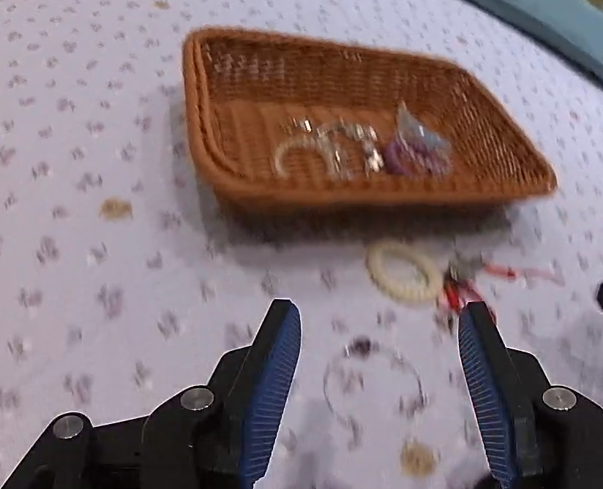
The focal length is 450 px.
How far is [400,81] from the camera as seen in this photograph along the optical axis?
0.413 metres

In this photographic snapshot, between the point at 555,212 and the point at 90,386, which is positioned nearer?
the point at 90,386

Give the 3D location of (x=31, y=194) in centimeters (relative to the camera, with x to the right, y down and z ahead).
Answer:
(-17.8, -2.7, 25.6)

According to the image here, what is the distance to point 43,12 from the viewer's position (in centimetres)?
39.0

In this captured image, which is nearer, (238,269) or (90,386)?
(90,386)

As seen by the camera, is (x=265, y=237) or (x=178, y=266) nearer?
(x=178, y=266)

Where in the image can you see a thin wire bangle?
(375, 386)

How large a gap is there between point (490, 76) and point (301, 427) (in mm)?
591

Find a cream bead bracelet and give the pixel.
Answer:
(404, 273)

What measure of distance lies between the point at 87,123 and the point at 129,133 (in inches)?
1.41

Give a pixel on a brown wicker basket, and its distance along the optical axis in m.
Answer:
(488,104), 0.392 m

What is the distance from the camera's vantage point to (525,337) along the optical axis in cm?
28.8

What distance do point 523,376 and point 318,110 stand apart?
0.343 metres

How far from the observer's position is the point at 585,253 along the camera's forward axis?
36.4cm

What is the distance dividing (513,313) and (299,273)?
0.522 feet

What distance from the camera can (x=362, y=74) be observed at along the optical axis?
39.7 centimetres

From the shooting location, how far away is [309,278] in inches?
11.06

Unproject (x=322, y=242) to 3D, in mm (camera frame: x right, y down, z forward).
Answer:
(14, -1, 302)

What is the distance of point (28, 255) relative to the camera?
22.9 centimetres

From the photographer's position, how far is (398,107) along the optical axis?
15.73 inches
